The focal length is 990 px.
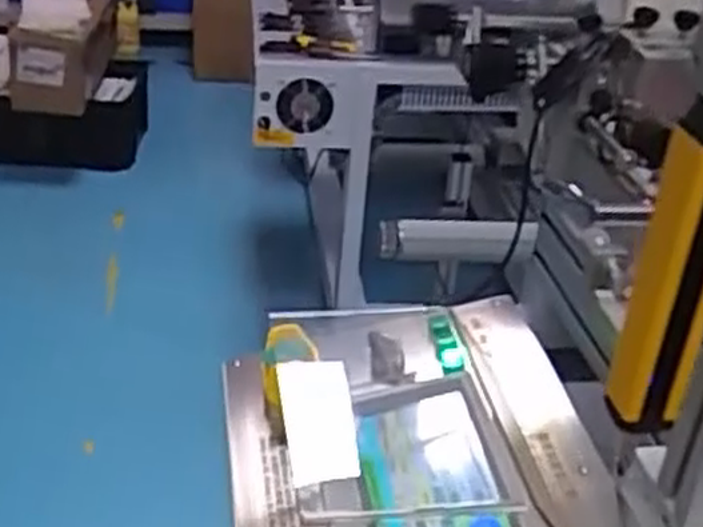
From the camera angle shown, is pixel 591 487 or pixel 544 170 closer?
pixel 591 487

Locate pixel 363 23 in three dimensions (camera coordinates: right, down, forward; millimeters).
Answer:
(27, -555, 2305)

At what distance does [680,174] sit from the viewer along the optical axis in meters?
0.471

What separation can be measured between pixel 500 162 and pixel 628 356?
7.752ft

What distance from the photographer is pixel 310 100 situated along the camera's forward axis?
6.876 ft

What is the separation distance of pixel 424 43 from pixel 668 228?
197.1cm

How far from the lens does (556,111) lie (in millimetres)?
845

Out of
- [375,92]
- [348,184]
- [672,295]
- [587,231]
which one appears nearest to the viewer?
[672,295]

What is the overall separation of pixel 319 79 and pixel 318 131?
0.107m

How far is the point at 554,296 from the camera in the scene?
38.12 inches

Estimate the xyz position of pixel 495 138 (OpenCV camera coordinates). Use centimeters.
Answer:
(39.5, -34.4, 275.0)

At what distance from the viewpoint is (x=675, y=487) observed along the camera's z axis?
59.9cm

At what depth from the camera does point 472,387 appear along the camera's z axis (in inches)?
31.28

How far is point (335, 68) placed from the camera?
6.765 feet

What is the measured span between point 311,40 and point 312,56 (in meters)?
0.046

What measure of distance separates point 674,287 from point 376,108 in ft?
5.257

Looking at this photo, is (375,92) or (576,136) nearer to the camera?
(576,136)

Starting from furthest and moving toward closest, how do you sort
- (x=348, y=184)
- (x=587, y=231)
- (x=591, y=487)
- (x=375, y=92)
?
(x=348, y=184), (x=375, y=92), (x=587, y=231), (x=591, y=487)

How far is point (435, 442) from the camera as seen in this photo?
80.2 cm

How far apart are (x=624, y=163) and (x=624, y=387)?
28.8 centimetres

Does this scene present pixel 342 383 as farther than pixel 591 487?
Yes

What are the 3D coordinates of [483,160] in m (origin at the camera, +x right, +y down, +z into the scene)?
(0.376, -0.293, 2.853)

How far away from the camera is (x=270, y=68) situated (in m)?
2.061
